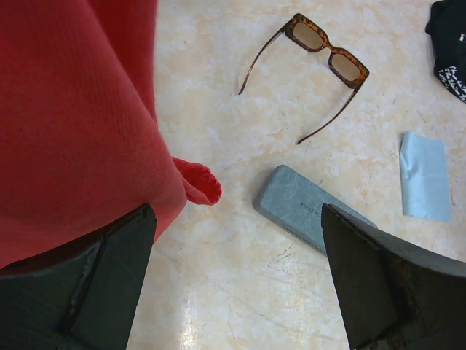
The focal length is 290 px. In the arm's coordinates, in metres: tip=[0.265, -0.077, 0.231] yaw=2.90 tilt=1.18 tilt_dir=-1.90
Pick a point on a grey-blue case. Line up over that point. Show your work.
Grey-blue case: pixel (290, 200)
Where the gripper would land: (204, 242)
Gap right in the picture ≈ 0.102 m
Gap up in the picture ≈ 0.051 m
Picture right, in the arm's axes = (cos(yaw), sin(yaw)) = (cos(2.90), sin(2.90)) = (-0.971, 0.239)
Picture up, in the arm's axes = (-sin(yaw), cos(yaw)) = (-0.239, -0.971)
Move = gap right · picture right + gap up · picture up = 0.102 · (-0.971, 0.239) + 0.051 · (-0.239, -0.971) = (-0.111, -0.025) m
New position = tip + move = (0.265, -0.077) + (-0.111, -0.025) = (0.154, -0.102) m
Length of the move = √((-0.111)² + (-0.025)²) = 0.114 m
Lined up before the move (within 0.02 m)? 0.114 ≥ 0.02, so no
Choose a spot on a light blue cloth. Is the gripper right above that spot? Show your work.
Light blue cloth: pixel (423, 160)
Where the gripper would land: (204, 242)
Gap right in the picture ≈ 0.351 m
Gap up in the picture ≈ 0.136 m
Picture right, in the arm's axes = (cos(yaw), sin(yaw)) = (cos(2.90), sin(2.90)) = (-0.971, 0.239)
Picture up, in the arm's axes = (-sin(yaw), cos(yaw)) = (-0.239, -0.971)
Move = gap right · picture right + gap up · picture up = 0.351 · (-0.971, 0.239) + 0.136 · (-0.239, -0.971) = (-0.373, -0.048) m
New position = tip + move = (0.265, -0.077) + (-0.373, -0.048) = (-0.108, -0.125) m
Length of the move = √((-0.373)² + (-0.048)²) = 0.376 m
Lined up (within 0.02 m)? 0.376 ≥ 0.02, so no
